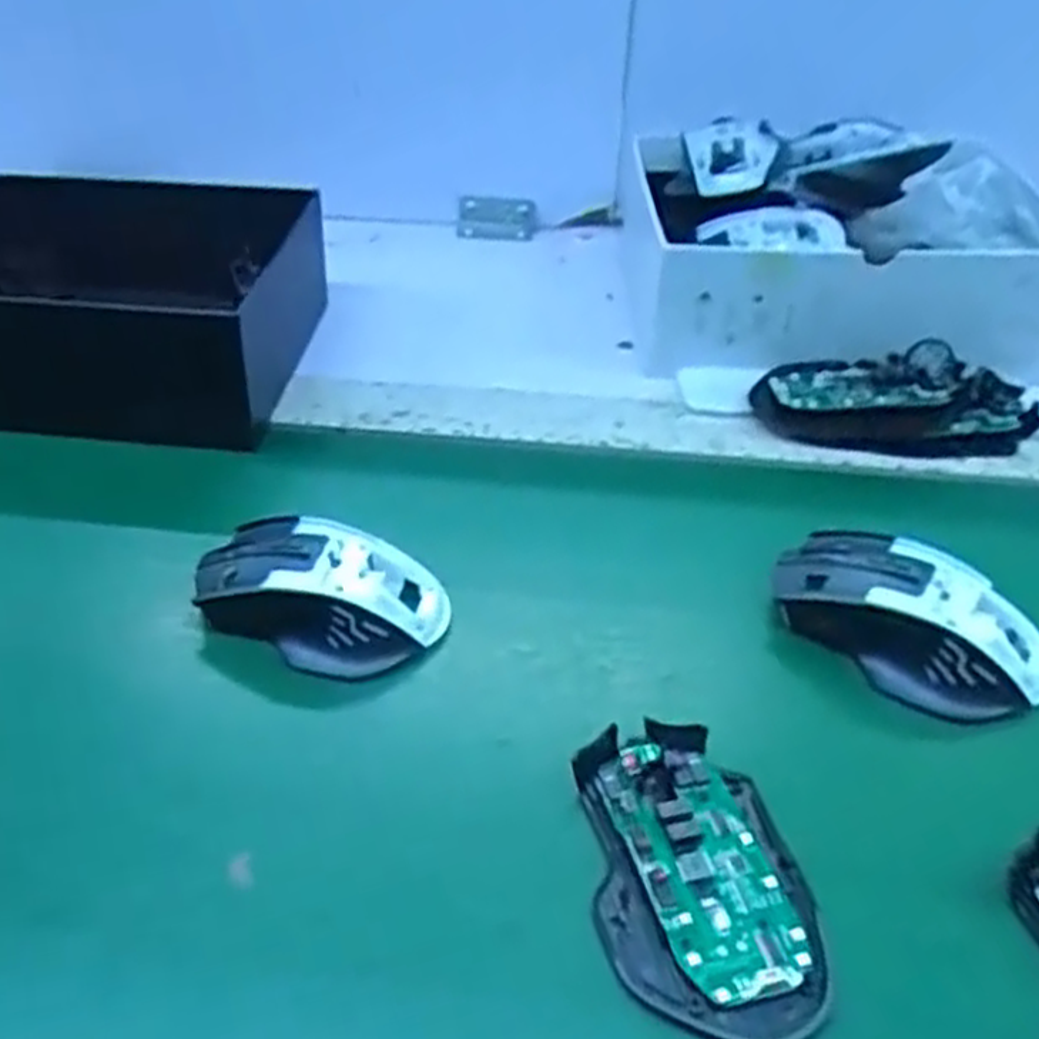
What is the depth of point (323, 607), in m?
0.45
